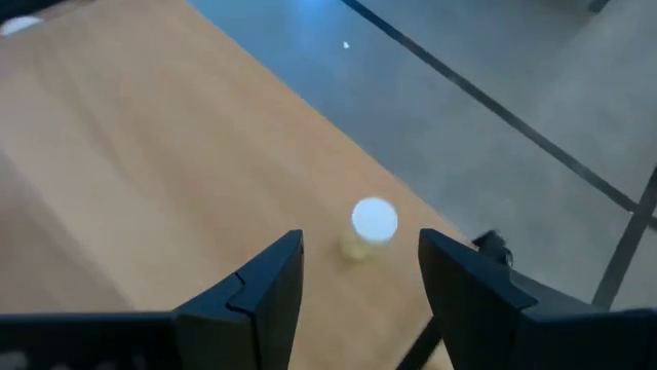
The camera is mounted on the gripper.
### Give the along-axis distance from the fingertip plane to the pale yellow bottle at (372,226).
Still 2.8 in.

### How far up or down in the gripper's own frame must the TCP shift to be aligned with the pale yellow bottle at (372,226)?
It's 1.2 in down.

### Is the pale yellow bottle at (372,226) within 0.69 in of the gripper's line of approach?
no

